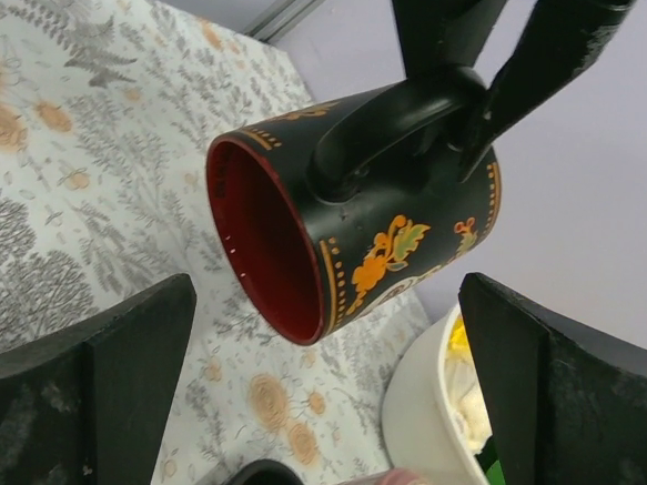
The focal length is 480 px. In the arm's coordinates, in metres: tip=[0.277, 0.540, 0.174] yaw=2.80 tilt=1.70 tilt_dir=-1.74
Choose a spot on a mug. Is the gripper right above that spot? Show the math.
Mug: at (349, 213)
Going straight down, the gripper lands at: (54, 443)
Offset right in the image ≈ 0.009 m
Offset up in the image ≈ 0.043 m
Image right, in the arm's axes = (cos(yaw), sin(yaw)) = (cos(2.80), sin(2.80)) = (-0.942, 0.335)
Image up, in the arm's axes = (-sin(yaw), cos(yaw)) = (-0.335, -0.942)
Move = offset right * image right + offset up * image up = 0.009 * (-0.942, 0.335) + 0.043 * (-0.335, -0.942) = (-0.023, -0.037) m
New position = tip + move = (0.277, 0.540) + (-0.023, -0.037) = (0.254, 0.503) m
Distance to move = sqrt((-0.023)^2 + (-0.037)^2) = 0.044 m
Lined up (within 0.02 m)? 0.044 >= 0.02, so no
